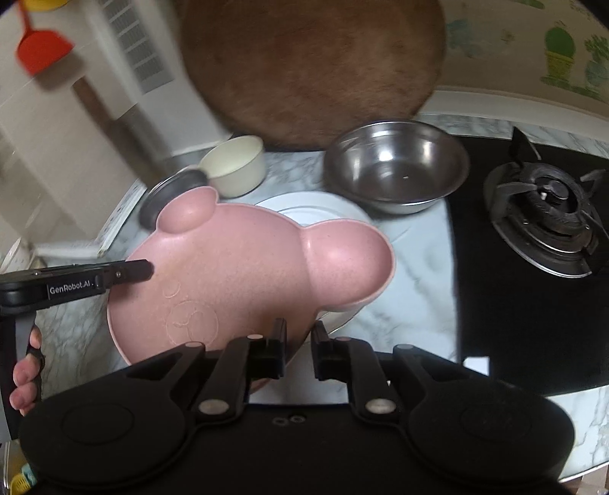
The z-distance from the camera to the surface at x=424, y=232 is 31.5 centimetres.
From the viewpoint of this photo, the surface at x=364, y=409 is 5.6 centimetres away.
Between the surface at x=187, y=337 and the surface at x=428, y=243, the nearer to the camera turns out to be the surface at x=187, y=337.
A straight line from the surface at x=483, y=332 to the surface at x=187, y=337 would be 25.9 centimetres long.
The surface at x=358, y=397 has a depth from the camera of 6.1 centimetres.
